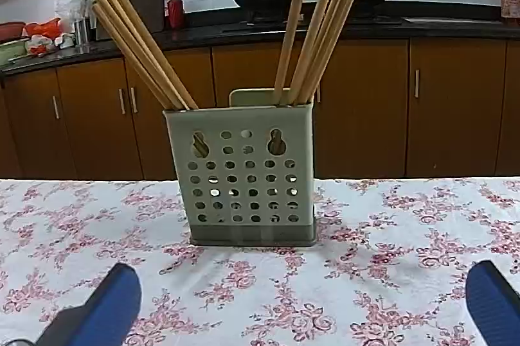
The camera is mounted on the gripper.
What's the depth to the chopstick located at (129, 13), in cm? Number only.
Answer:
28.4
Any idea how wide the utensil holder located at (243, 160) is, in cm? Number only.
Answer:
12.8
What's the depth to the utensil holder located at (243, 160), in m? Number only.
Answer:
0.352
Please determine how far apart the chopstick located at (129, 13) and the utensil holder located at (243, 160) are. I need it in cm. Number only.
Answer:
16.4
